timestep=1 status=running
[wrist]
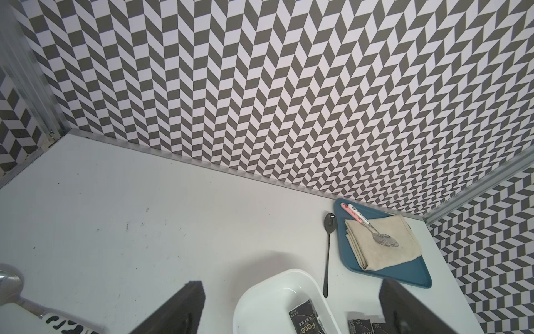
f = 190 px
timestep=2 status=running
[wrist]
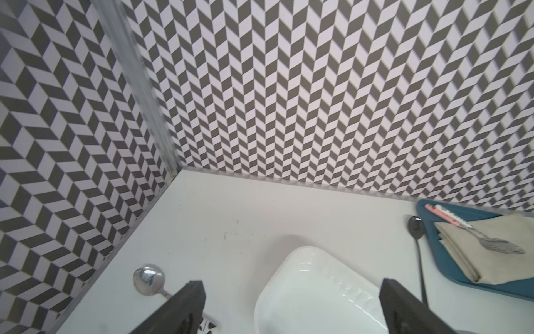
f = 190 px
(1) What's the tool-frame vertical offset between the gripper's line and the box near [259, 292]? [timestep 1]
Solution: Down 24.8 cm
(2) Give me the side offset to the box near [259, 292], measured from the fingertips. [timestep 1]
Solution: Left 3.6 cm
